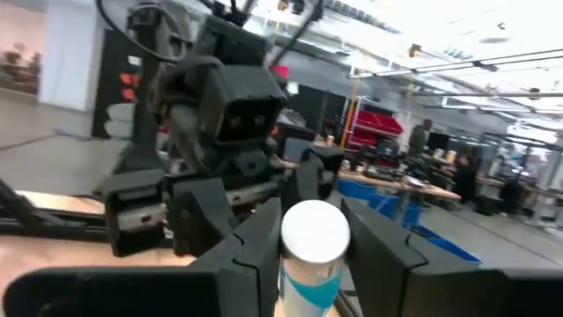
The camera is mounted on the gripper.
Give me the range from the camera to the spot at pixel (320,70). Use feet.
Roughly 17.0 feet
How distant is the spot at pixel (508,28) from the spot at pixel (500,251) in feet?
Roughly 9.5 feet
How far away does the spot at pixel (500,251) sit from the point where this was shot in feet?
Roughly 11.0 feet
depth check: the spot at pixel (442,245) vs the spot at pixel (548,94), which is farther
The spot at pixel (548,94)
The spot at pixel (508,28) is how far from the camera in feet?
Roughly 12.3 feet
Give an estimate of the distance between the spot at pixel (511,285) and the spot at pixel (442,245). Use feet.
Roughly 10.8 feet
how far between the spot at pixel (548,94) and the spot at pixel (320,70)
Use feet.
Roughly 12.2 feet
